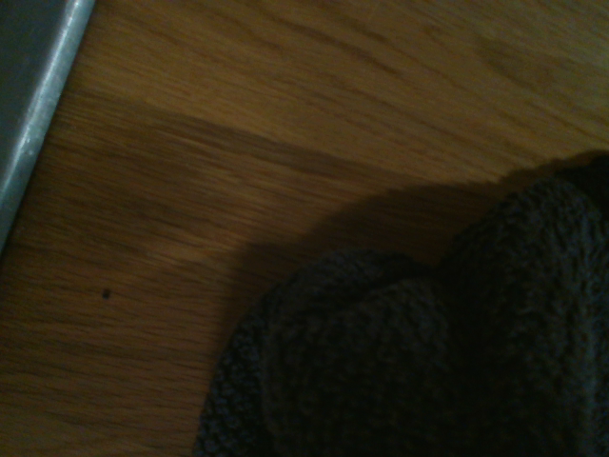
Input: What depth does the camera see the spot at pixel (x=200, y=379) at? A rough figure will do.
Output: 0.17m
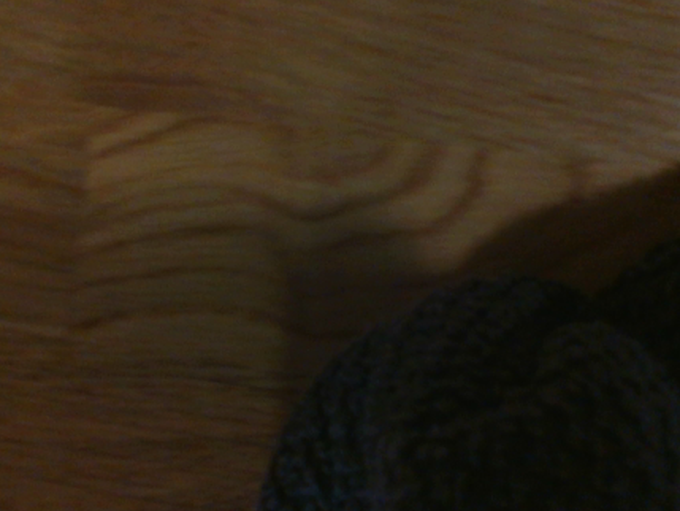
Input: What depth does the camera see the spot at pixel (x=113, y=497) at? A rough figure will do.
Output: 0.19m
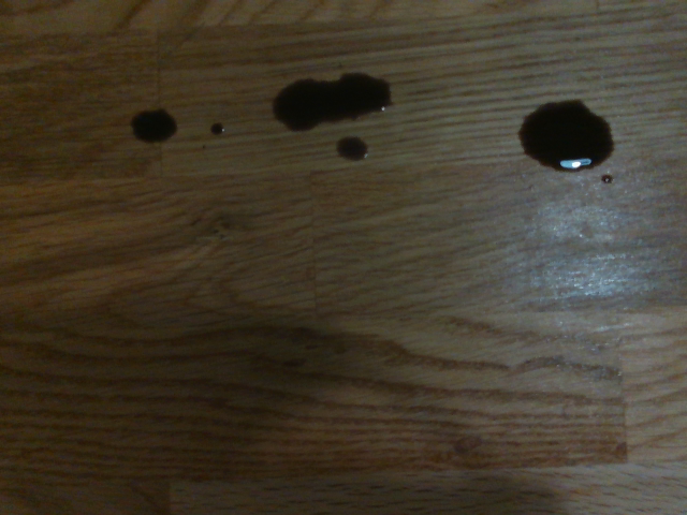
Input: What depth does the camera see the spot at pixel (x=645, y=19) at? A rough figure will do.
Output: 0.30m
